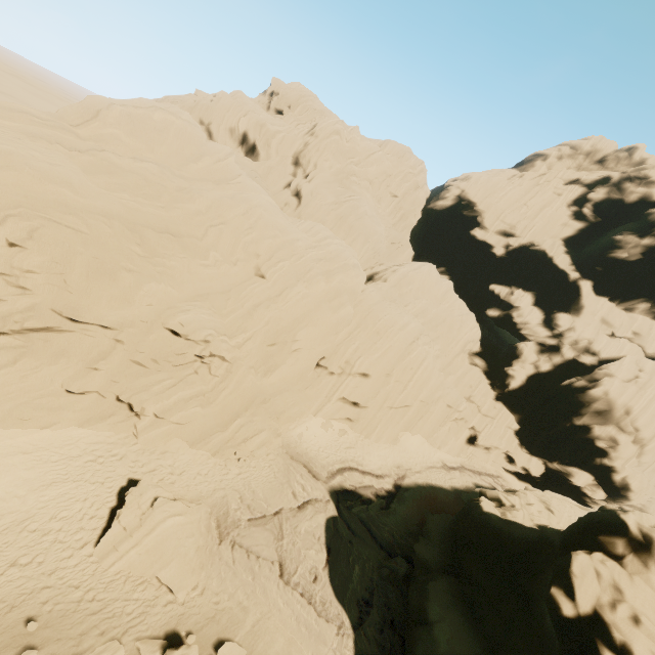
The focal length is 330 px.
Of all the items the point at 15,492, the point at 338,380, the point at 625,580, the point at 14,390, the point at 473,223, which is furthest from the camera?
the point at 473,223

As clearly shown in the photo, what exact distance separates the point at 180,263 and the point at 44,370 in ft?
28.8

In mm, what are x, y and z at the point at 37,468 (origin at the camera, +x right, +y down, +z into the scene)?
(-12687, 6153, 14320)

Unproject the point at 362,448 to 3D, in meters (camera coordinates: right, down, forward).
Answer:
(2.91, 10.00, 27.02)

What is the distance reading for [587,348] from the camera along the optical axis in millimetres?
32344

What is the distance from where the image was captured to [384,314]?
2866 centimetres

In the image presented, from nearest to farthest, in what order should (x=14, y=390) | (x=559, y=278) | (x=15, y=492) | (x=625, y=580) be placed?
(x=625, y=580)
(x=15, y=492)
(x=14, y=390)
(x=559, y=278)

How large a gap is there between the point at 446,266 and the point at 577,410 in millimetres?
23626

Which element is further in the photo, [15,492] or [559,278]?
[559,278]

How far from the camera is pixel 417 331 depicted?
1144 inches

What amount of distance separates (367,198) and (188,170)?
2330 centimetres

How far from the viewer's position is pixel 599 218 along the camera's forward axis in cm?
3997

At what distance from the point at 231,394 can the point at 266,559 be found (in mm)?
9274

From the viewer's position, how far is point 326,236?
2897 centimetres

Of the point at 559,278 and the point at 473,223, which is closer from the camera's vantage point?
the point at 559,278

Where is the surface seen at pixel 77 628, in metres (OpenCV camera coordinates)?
(-8.17, 9.84, 10.69)

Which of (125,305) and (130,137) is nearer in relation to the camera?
(125,305)

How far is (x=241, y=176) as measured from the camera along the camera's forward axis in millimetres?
25500

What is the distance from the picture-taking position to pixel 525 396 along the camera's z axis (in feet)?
114

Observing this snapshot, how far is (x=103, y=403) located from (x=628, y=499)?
45337 mm

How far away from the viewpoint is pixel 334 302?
25438 millimetres

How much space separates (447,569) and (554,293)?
105ft

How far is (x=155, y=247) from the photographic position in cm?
1888
